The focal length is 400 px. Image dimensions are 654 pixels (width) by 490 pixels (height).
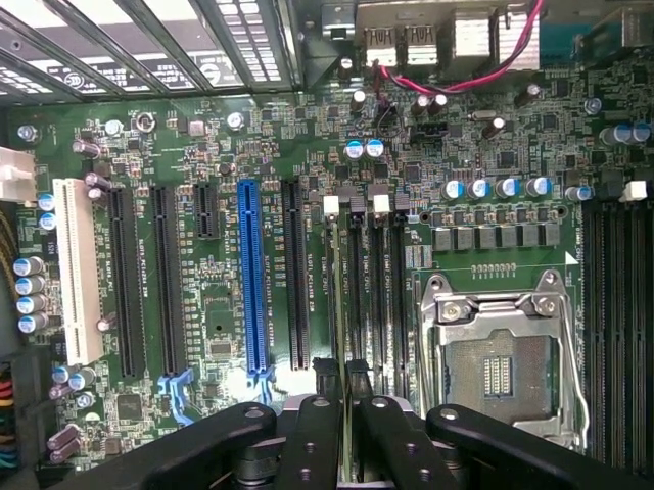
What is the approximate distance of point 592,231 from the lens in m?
0.189

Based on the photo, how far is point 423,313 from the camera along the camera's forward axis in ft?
0.634

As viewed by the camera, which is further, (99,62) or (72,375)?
(72,375)

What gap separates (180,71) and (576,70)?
0.596ft

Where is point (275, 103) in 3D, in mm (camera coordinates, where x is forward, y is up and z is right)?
(191, 69, -24)

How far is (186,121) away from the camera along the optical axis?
7.50 inches

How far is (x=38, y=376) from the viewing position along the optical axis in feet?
0.608

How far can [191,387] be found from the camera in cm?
19.7

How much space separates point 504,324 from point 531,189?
0.213 ft

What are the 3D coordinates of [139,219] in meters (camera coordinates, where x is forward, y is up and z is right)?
(0.193, 0.014, -0.090)

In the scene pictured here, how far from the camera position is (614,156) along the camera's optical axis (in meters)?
0.192

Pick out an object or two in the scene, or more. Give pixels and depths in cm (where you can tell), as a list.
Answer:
- empty metal CPU socket (501, 357): 19.4 cm
- ram (338, 299)

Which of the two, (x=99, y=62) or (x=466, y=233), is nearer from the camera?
(x=99, y=62)

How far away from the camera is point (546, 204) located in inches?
7.59

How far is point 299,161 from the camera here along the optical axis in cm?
19.2

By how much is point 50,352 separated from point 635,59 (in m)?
0.315

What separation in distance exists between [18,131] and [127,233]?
7.1 cm
